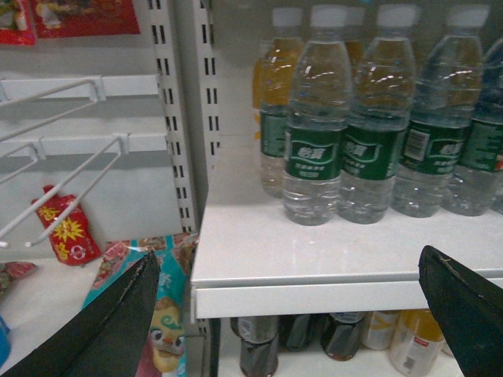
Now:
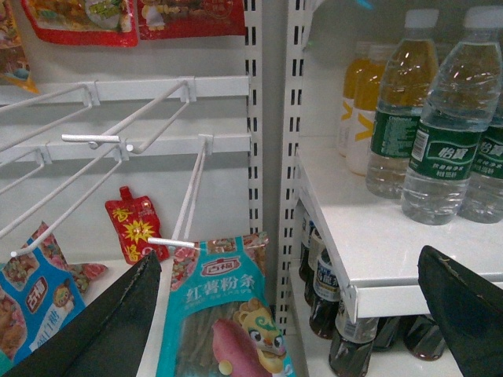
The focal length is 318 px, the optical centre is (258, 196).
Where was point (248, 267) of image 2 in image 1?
[169, 266]
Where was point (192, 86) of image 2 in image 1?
[99, 85]
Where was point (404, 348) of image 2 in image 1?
[319, 348]
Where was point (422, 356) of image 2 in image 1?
[333, 356]
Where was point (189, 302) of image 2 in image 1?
hidden
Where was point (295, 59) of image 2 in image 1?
[206, 58]
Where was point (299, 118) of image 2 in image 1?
[217, 117]
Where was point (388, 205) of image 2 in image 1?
[276, 205]
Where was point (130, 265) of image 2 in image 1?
[61, 263]
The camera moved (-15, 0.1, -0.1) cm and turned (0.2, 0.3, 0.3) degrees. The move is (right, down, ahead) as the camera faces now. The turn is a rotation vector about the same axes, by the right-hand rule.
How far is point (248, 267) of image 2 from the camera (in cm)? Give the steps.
Match in image 1: (169, 266)
Lens distortion: small
Corrected for the turn = (169, 266) rotated by (-0.2, -0.3, -0.3) degrees = (168, 268)
Shift in x = 168 - 248 = -80 px
Pixels from centre = 168 - 258 = -90 px
Depth = (focal length * move right - pixels from centre * move ahead) / shift = (318 * (-15) - (-90) * (-0.1)) / (-80) = (-4770 - 9) / (-80) = -4779 / (-80) = 59.7 cm
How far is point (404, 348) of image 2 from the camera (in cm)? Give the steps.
Match in image 1: (319, 348)
Lens distortion: small
Corrected for the turn = (319, 348) rotated by (-0.2, -0.3, -0.3) degrees = (318, 349)
Shift in x = 318 - 404 = -86 px
Pixels from centre = 318 - 258 = 60 px
Depth = (focal length * move right - pixels from centre * move ahead) / shift = (318 * (-15) - 60 * (-0.1)) / (-86) = (-4770 - (-6)) / (-86) = -4764 / (-86) = 55.4 cm
